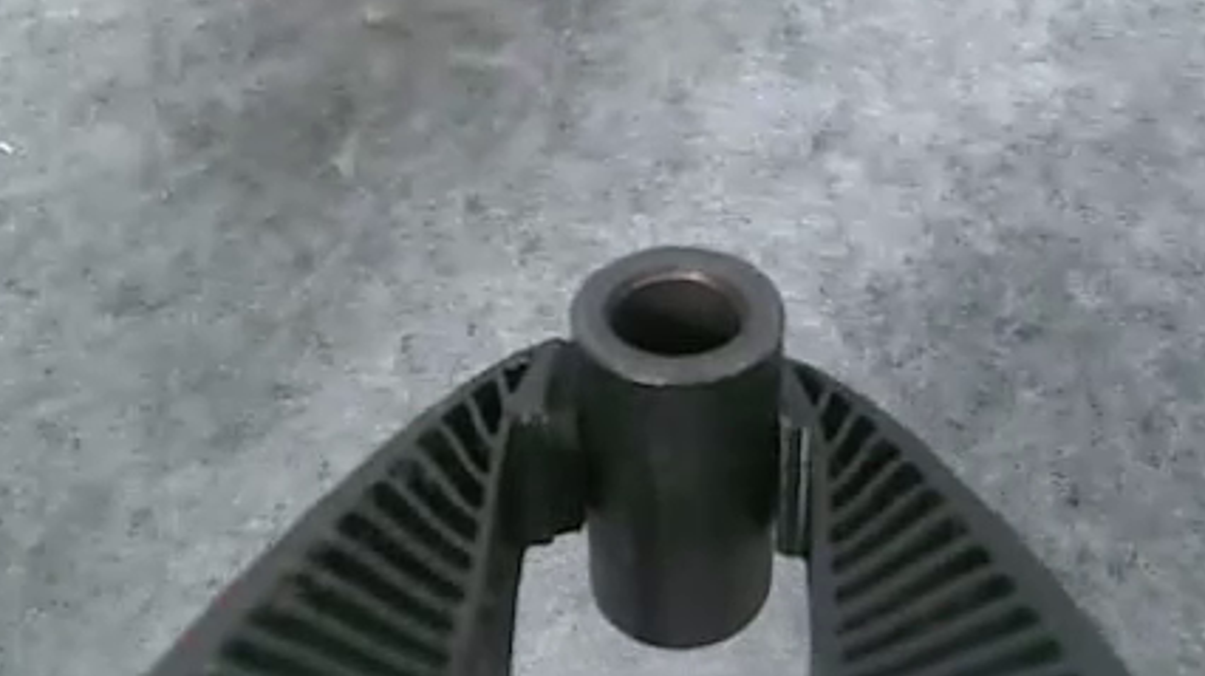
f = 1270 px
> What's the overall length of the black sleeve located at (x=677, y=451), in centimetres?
Roughly 4.1 centimetres.
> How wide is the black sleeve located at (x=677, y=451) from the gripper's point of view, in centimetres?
Roughly 1.9 centimetres.
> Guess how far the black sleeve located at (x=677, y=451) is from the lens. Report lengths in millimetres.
Roughly 115 millimetres.
